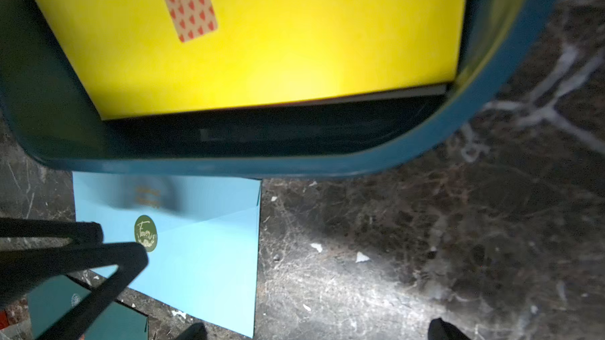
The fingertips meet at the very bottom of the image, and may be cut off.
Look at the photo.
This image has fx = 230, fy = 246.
(1) In the end effector's frame, what displacement reaches the brown sticker near (191, 10) in cm? Number only. Use signs: + is right and up and forward.
Solution: [-5.6, +11.4, +5.9]
(2) The light blue envelope near (199, 274), left of the hand or right of it?
Solution: left
(3) Tell me the along-axis distance from the gripper's tips to the light blue envelope near (199, 274). (Unit: cm) Number only.
Solution: 7.3
